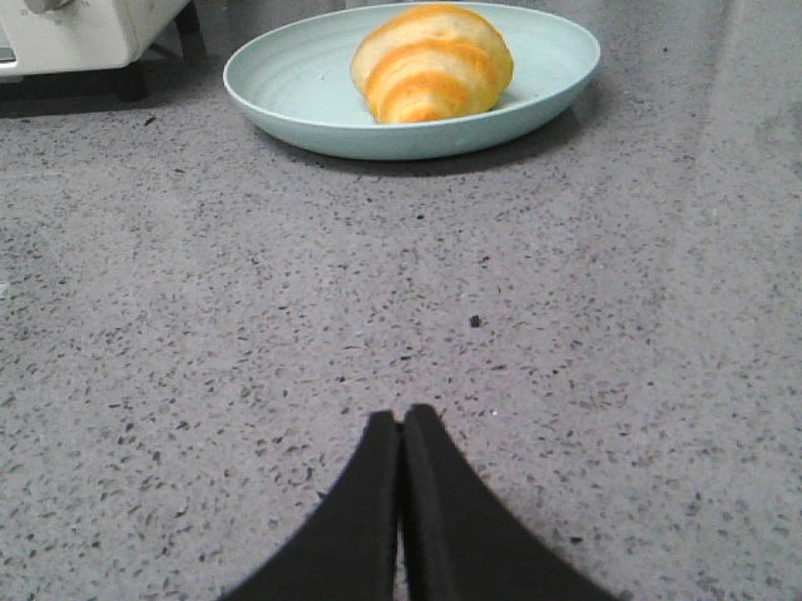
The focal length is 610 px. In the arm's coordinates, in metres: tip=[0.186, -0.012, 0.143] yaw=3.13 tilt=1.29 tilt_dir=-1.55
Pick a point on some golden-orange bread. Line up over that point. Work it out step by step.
Golden-orange bread: pixel (434, 61)
Spot straight below the gripper: (426, 557)
Offset right in the picture ≈ 0.017 m
Offset up in the picture ≈ 0.219 m
Picture right, in the arm's axes = (cos(yaw), sin(yaw)) = (cos(3.13), sin(3.13)) = (-1.000, 0.012)
Picture up, in the arm's axes = (-sin(yaw), cos(yaw)) = (-0.012, -1.000)
Move = offset right × picture right + offset up × picture up = 0.017 × (-1.000, 0.012) + 0.219 × (-0.012, -1.000) = (-0.020, -0.219) m
Goal = tip + move = (0.186, -0.012) + (-0.020, -0.219) = (0.166, -0.231) m
Distance to move = √((-0.020)² + (-0.219)²) = 0.220 m
Already lined up (within 0.02 m)? 0.220 ≥ 0.02, so no
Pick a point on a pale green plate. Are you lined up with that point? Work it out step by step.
Pale green plate: pixel (312, 102)
Spot straight below the gripper: (426, 557)
Offset right in the picture ≈ -0.052 m
Offset up in the picture ≈ 0.271 m
Picture right, in the arm's axes = (cos(yaw), sin(yaw)) = (cos(3.13), sin(3.13)) = (-1.000, 0.012)
Picture up, in the arm's axes = (-sin(yaw), cos(yaw)) = (-0.012, -1.000)
Move = offset right × picture right + offset up × picture up = -0.052 × (-1.000, 0.012) + 0.271 × (-0.012, -1.000) = (0.049, -0.272) m
Goal = tip + move = (0.186, -0.012) + (0.049, -0.272) = (0.235, -0.284) m
Distance to move = √(0.049² + (-0.272)²) = 0.276 m
Lined up (within 0.02 m)? 0.276 ≥ 0.02, so no
